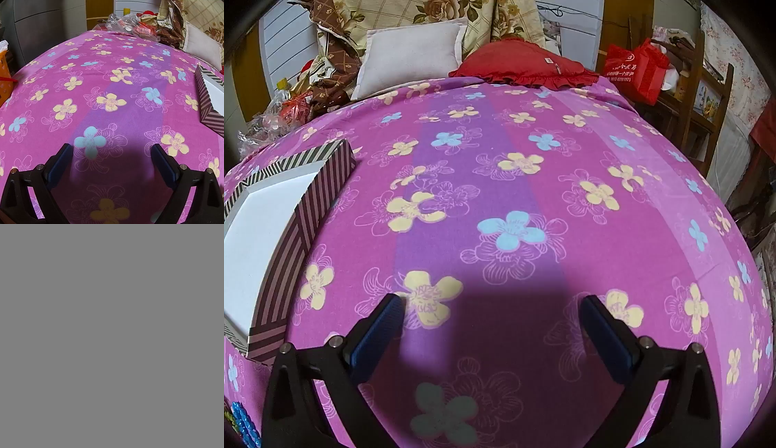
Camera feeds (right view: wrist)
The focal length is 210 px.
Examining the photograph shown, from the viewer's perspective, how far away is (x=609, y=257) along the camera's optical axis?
133mm

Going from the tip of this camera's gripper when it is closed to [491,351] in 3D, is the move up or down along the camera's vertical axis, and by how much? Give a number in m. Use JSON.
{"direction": "down", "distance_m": 0.025}

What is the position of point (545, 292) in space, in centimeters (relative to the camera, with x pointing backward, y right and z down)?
(-12.0, 3.3, 3.3)

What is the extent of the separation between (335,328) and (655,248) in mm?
246

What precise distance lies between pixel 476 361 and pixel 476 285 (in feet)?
0.15

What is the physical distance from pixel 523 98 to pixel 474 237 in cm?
31.9

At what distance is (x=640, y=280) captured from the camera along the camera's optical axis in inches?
4.77

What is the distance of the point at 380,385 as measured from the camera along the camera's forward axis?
0.08 meters

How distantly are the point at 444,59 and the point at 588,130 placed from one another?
1.966 ft

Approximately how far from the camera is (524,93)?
0.34 metres

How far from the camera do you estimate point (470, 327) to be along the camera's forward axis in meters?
0.11

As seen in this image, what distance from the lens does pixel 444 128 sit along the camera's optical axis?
0.24 metres

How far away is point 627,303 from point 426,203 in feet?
0.54

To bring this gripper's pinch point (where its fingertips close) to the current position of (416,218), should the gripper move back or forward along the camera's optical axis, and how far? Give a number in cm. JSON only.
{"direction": "forward", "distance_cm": 2.4}

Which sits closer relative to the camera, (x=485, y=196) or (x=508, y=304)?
(x=508, y=304)

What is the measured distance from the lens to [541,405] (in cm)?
8.0

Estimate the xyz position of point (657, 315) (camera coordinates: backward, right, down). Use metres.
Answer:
(-0.104, 0.115, 0.055)

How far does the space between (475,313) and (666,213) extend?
0.21m

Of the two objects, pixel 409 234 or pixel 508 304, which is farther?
pixel 409 234

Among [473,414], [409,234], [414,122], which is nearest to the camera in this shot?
[473,414]

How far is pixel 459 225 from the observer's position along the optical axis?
149 mm

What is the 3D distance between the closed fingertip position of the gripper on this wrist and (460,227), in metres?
0.05

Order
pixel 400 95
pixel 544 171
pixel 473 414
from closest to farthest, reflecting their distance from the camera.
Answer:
pixel 473 414 < pixel 544 171 < pixel 400 95

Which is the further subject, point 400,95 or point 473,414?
point 400,95

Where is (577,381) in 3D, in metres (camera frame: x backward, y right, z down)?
(-0.087, 0.047, 0.078)

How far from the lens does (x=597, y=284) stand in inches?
4.76

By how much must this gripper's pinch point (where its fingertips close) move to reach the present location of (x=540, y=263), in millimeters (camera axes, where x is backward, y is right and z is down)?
(-2, 31, -19)
